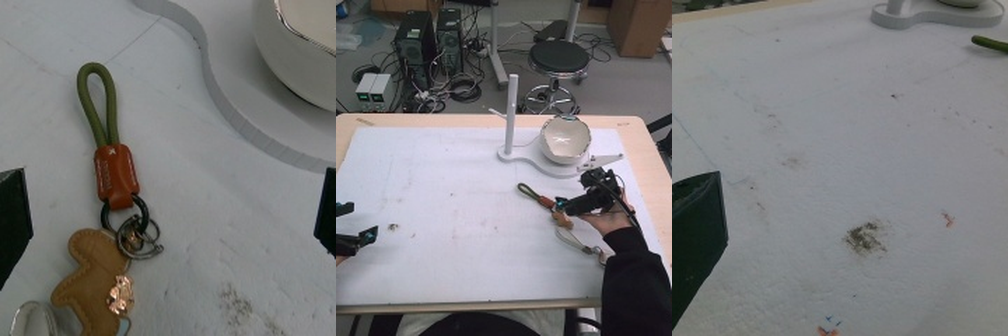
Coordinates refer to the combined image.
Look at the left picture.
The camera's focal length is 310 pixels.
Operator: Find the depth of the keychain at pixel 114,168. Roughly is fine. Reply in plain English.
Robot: 17cm.
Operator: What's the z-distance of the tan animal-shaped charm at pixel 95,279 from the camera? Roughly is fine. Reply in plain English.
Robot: About 15cm from the camera.
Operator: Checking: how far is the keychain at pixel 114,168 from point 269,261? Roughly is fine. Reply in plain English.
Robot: Close to 10cm.
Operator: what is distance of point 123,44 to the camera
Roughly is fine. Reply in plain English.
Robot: Somewhere near 23cm.
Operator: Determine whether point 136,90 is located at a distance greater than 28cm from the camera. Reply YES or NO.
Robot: NO
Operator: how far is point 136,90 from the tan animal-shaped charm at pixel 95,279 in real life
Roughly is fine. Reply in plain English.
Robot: 13cm
